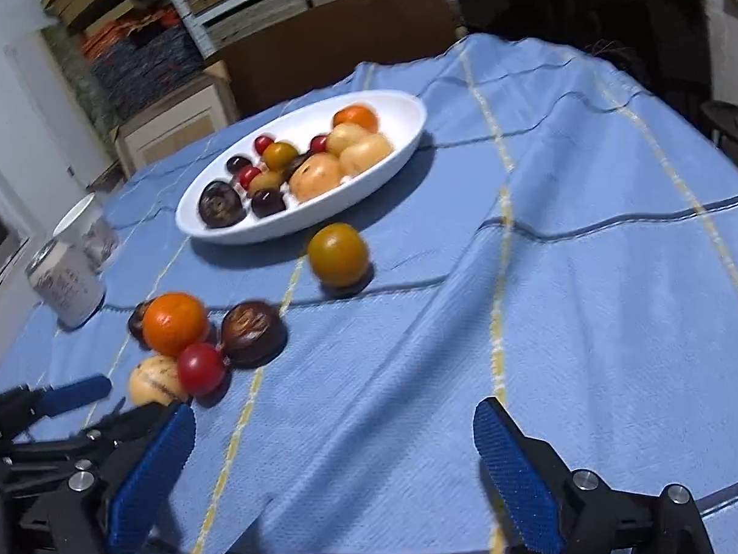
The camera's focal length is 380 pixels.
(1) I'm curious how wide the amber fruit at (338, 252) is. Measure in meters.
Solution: About 0.034 m.
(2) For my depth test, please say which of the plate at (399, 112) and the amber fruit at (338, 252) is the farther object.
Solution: The plate.
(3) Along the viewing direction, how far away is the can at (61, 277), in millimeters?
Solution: About 313 mm.
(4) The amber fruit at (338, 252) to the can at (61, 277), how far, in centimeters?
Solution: About 30.4 cm.
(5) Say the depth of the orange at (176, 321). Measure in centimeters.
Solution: About 21.7 cm.
